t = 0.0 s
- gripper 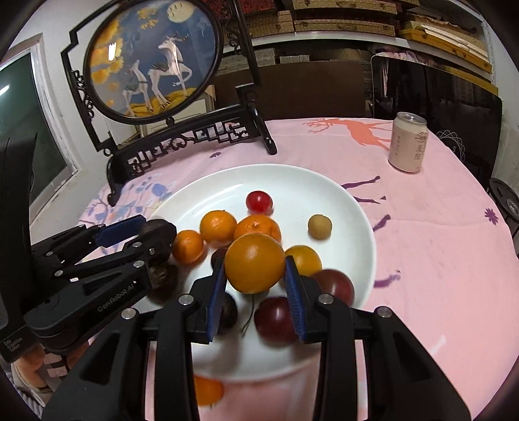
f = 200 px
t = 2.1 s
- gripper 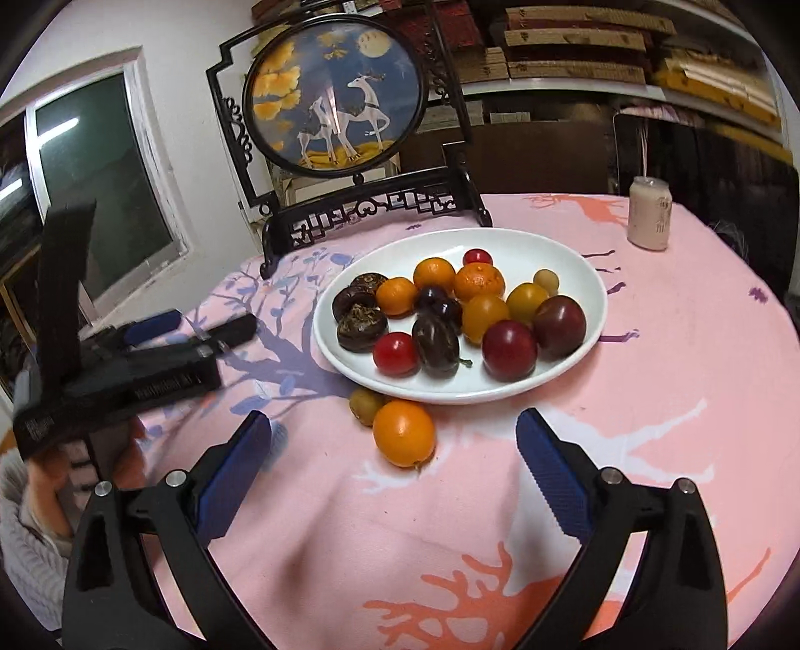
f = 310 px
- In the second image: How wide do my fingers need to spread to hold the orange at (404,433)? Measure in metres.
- Somewhere near 0.035 m.
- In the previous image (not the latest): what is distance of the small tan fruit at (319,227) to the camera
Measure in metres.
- It's 0.189 m away.
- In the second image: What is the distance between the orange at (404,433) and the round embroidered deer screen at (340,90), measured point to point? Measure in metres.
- Best guess: 0.496 m.
